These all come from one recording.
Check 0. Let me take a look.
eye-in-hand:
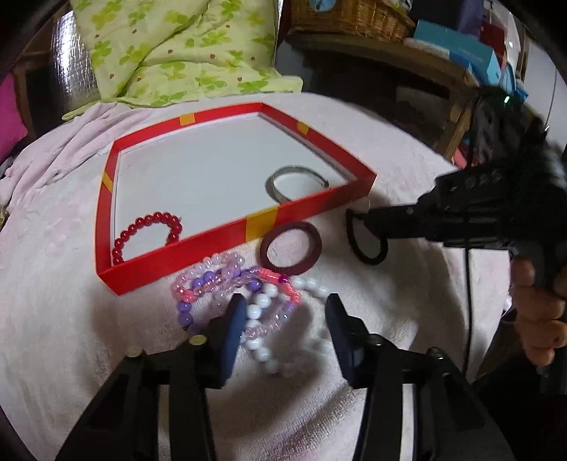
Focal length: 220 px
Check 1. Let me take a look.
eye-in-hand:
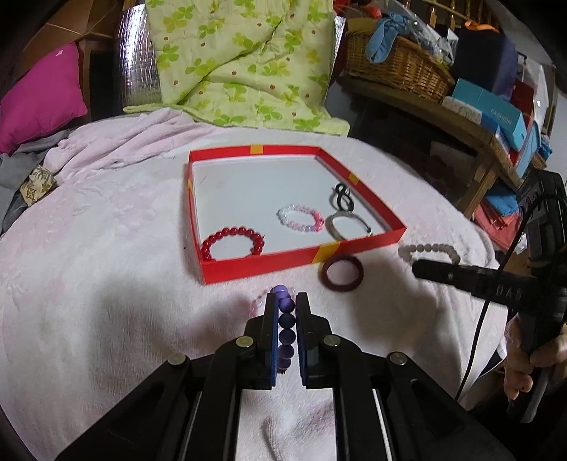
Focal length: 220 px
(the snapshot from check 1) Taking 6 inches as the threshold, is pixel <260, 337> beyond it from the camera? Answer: No.
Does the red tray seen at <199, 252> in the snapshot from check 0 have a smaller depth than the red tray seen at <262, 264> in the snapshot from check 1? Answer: Yes.
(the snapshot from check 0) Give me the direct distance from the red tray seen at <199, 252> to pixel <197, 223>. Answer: 1.6 inches.
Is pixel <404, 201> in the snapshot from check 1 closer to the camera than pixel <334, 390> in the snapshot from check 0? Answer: No.
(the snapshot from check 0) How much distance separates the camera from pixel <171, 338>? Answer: 4.6 inches.
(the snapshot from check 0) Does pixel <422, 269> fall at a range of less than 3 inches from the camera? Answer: No.
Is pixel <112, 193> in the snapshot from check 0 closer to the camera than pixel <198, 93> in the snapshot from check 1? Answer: Yes.
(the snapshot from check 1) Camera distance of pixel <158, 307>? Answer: 6.6 inches.
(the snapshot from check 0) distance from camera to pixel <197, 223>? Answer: 6.9 inches.
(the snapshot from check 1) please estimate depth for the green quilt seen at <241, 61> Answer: 24.9 inches.
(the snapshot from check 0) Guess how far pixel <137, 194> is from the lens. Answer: 7.6 inches.
